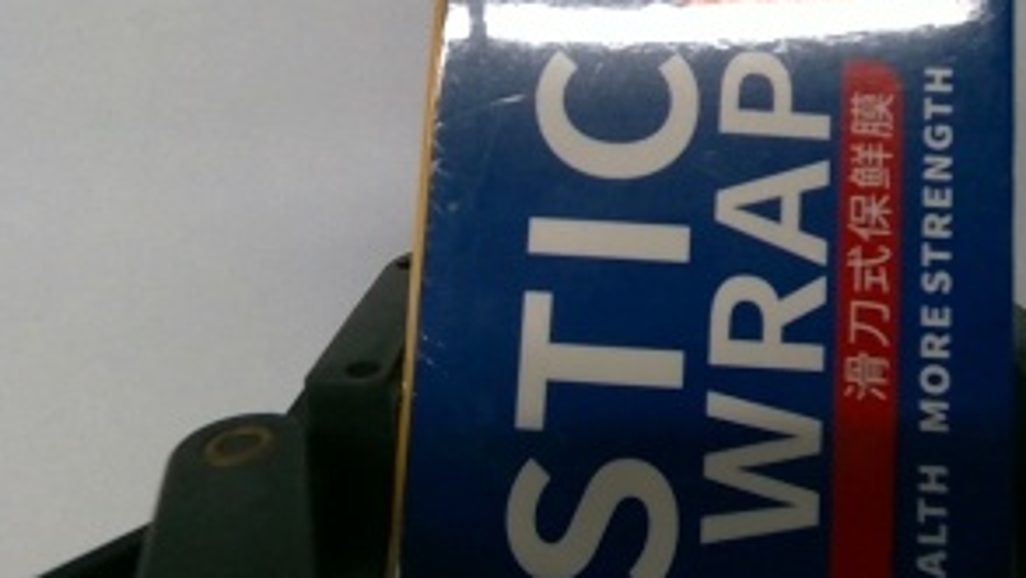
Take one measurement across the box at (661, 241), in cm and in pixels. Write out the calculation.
Real size: about 5.2 cm
Edge pixels: (418, 241), (1010, 241)
Size in the image = 1010 - 418 = 592 px
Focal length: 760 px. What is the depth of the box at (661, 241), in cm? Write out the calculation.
Depth = focal length * real size / size in the image = 760 * 5.2 / 592 = 6.7 cm
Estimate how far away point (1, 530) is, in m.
0.12
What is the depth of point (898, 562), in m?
0.06
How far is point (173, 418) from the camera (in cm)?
12.3
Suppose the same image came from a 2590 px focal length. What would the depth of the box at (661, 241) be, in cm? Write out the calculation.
Depth = focal length * real size / size in the image = 2590 * 5.2 / 592 = 22.8 cm
